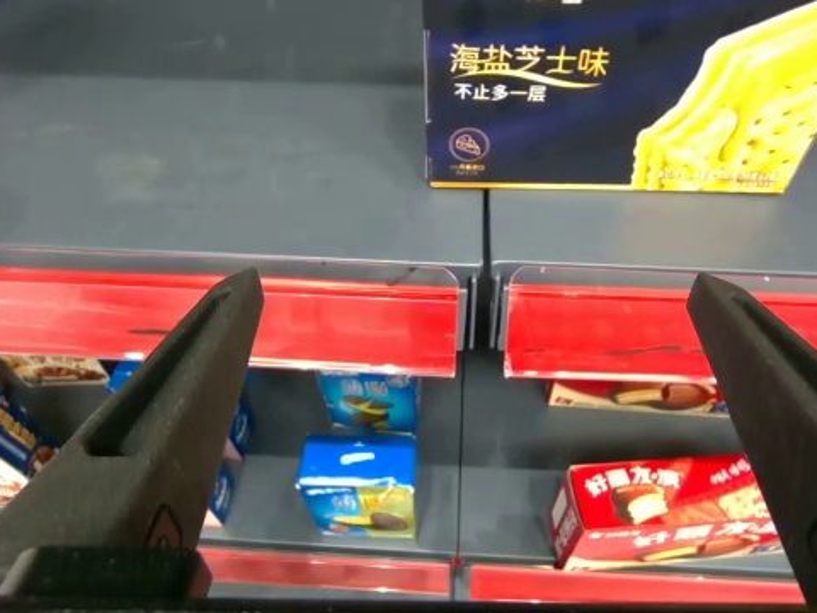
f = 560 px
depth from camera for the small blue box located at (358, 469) 18.2 in or so.
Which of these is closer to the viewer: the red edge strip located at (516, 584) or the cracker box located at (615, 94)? It looks like the cracker box is nearer.
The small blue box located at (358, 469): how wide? 3.8 in or so.
